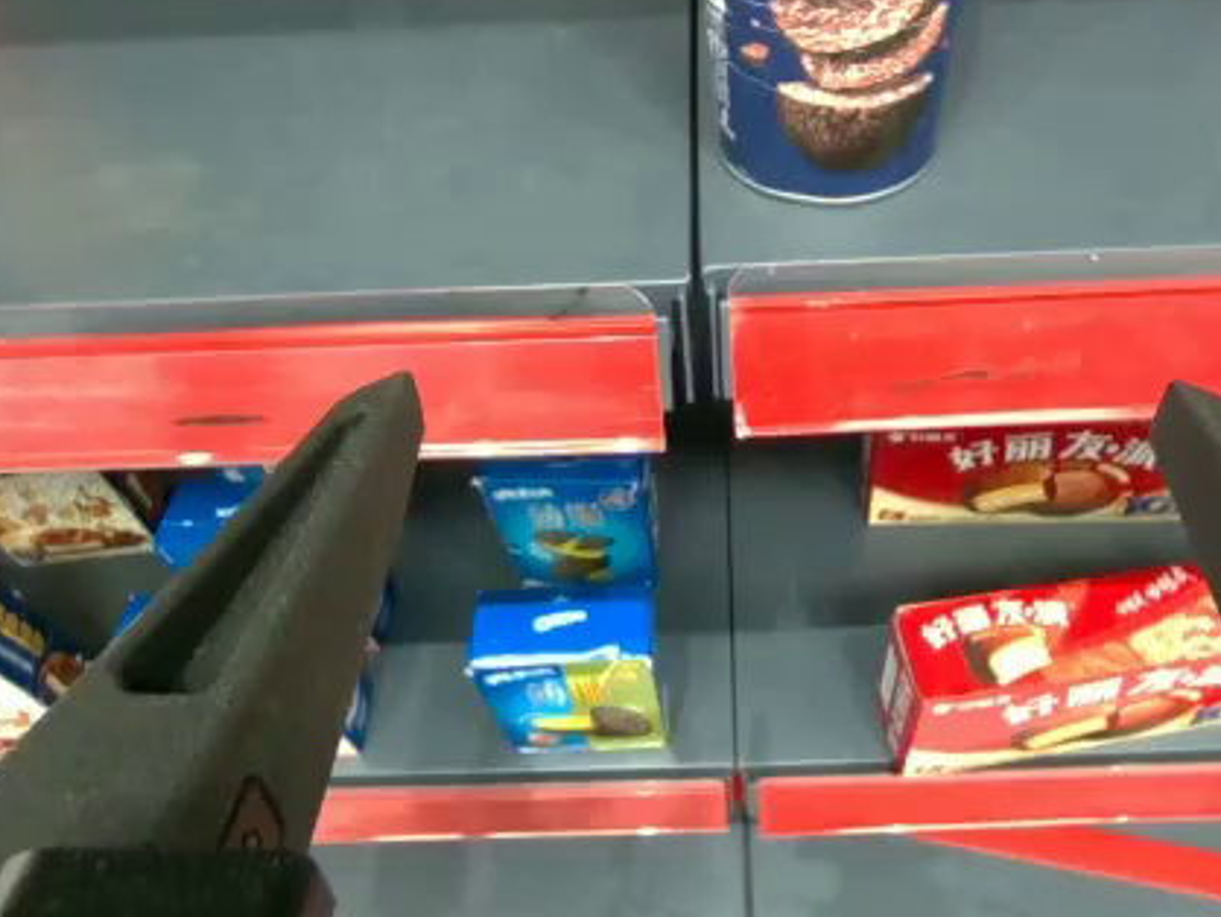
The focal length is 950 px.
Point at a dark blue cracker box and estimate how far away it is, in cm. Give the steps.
Position in the image: (571, 506)
Opposite edges: (499, 524), (657, 518)
Size in pixels = √((657 − 499)² + (524 − 518)²) = 158 px
Actual size ≈ 9.6 cm
Depth = focal length × actual size ÷ size in pixels = 950 × 9.6 ÷ 158 = 57.7 cm
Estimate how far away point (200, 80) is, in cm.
33.8
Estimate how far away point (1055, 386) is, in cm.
28.0
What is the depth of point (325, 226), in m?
0.29
